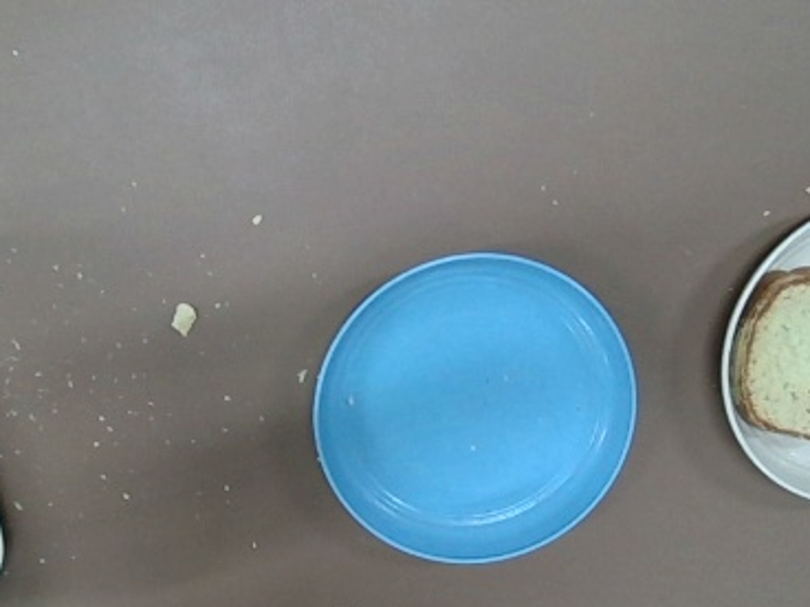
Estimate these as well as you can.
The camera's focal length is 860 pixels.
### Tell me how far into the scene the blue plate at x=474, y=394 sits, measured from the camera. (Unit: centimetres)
around 54 cm

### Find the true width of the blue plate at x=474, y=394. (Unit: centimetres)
around 20 cm

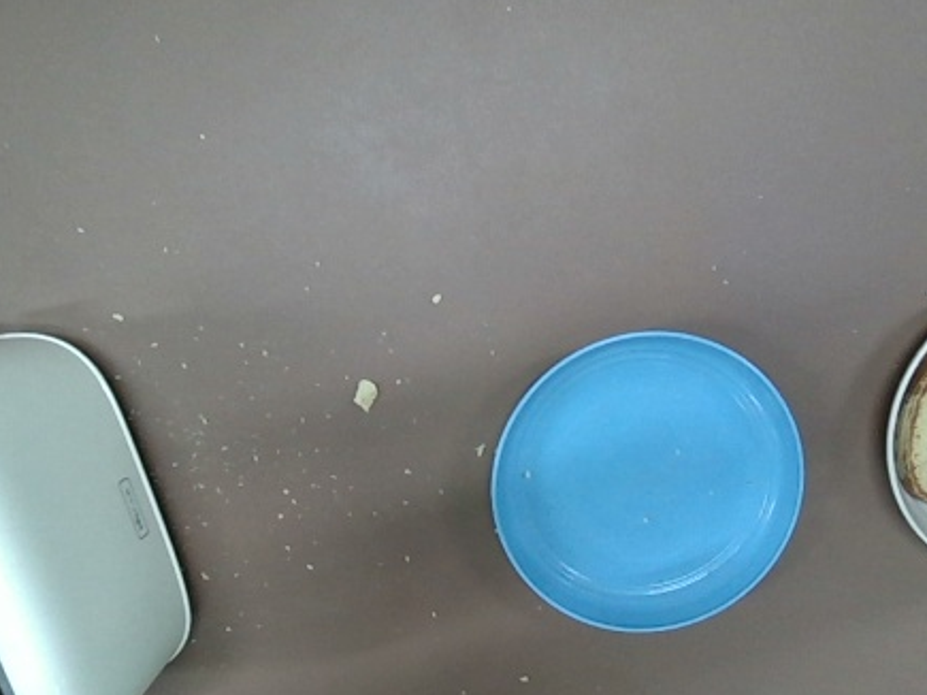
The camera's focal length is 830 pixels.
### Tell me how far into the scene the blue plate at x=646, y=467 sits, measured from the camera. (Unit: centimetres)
around 54 cm

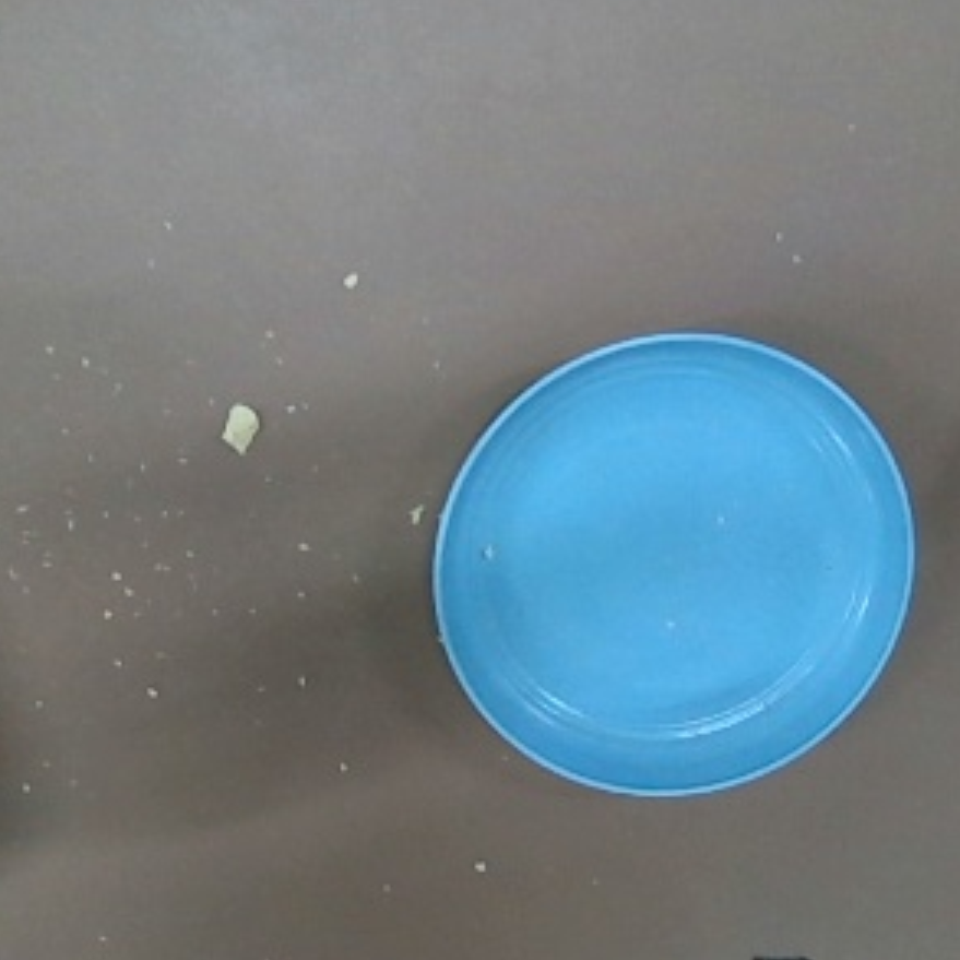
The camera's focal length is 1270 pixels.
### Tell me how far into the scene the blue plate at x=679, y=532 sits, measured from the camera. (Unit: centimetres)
around 53 cm

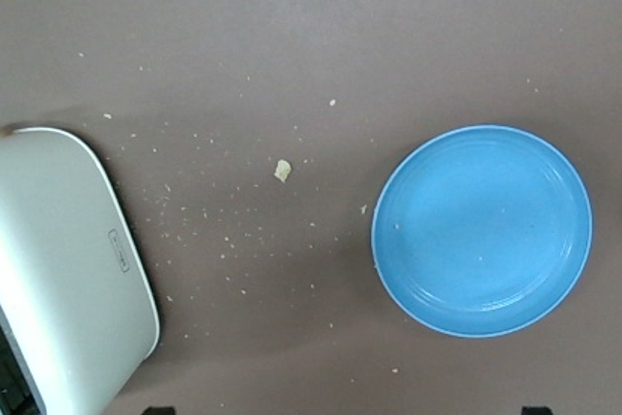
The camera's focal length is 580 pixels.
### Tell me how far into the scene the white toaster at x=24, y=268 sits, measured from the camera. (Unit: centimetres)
around 38 cm

